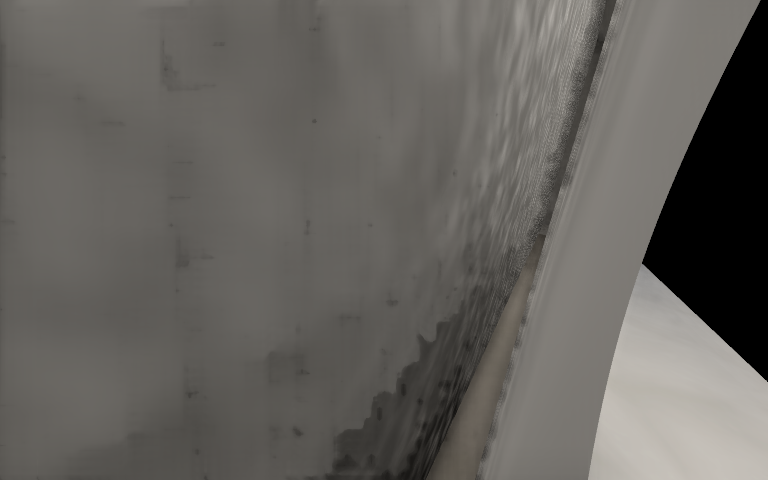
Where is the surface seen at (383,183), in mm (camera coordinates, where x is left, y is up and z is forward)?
(0, 36, 178)

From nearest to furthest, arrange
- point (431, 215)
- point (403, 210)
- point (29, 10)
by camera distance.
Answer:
point (29, 10) → point (403, 210) → point (431, 215)

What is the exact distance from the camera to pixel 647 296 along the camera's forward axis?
2136 millimetres

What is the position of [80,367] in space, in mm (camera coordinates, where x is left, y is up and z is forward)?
(81, -34, 74)

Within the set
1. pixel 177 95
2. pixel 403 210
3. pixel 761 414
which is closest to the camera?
pixel 177 95

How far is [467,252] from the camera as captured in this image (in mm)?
431

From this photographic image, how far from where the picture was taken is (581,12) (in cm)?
101.8

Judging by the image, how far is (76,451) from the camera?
0.078 meters

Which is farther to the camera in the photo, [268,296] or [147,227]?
[268,296]

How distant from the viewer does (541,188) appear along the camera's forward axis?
5.636ft

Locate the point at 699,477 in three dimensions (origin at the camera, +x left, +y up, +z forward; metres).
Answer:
(-0.874, -0.658, 0.769)

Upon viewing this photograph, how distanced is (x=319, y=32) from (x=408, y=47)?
0.241 ft

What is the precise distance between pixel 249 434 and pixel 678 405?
1.556 metres

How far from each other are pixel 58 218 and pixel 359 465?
1.008ft

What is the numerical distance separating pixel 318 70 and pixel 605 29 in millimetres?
5941

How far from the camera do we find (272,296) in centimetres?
12.4

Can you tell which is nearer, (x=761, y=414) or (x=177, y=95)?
(x=177, y=95)

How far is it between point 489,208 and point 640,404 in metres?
1.121

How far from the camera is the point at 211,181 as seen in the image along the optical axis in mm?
90

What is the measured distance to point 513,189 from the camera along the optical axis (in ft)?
2.249

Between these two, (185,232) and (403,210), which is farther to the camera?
(403,210)

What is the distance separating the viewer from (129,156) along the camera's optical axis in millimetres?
72

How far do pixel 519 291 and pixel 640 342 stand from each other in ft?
2.082
